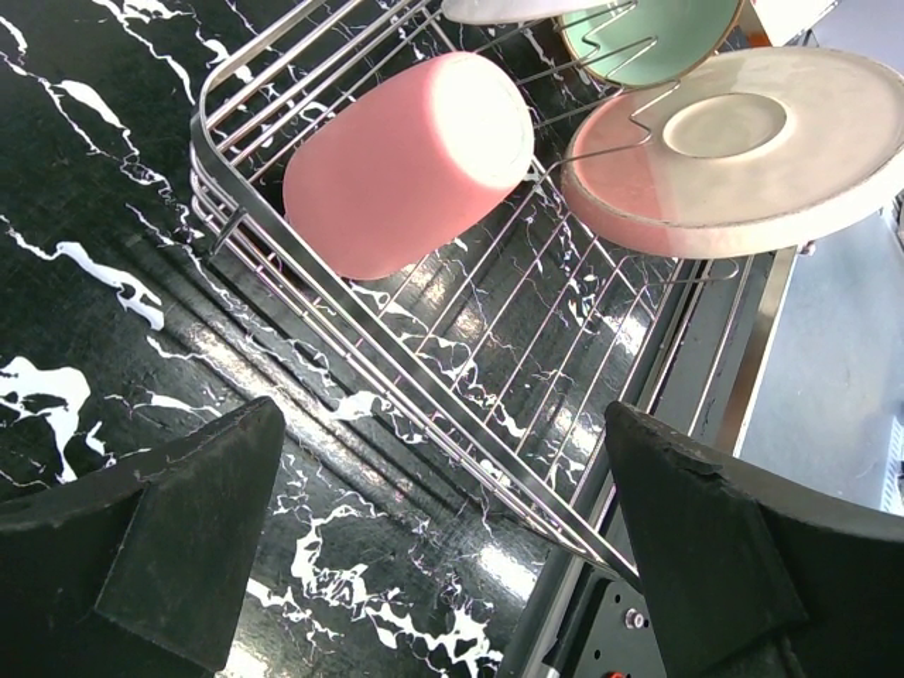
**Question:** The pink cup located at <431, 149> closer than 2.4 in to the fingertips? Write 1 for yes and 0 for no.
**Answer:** 0

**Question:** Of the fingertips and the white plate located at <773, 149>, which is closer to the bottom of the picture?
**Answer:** The fingertips.

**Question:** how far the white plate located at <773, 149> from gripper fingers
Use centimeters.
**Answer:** About 28.3 cm.

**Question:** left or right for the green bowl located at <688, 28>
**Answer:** Right.

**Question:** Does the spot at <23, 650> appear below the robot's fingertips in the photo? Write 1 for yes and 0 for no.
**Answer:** 1.

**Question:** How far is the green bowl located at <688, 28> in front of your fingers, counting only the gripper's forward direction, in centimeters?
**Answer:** About 33.0 cm.

